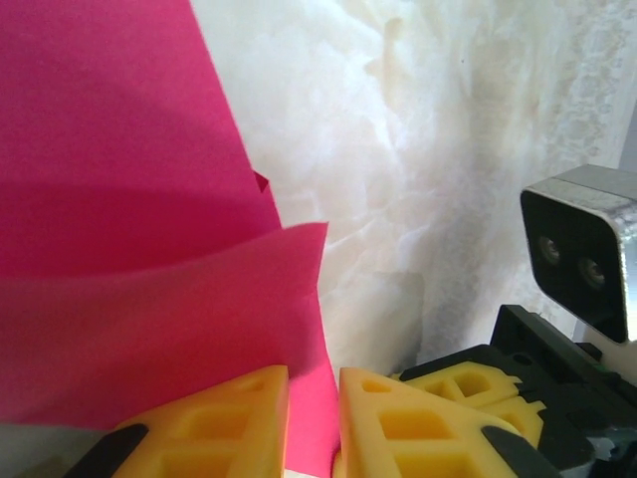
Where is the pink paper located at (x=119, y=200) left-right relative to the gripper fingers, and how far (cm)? Close to 2.9 cm to the left.
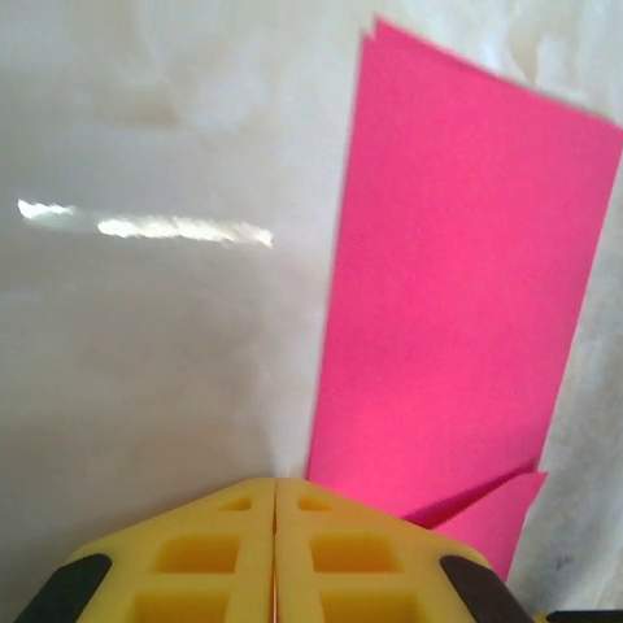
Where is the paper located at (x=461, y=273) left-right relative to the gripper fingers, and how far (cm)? Close to 4.0 cm to the right.
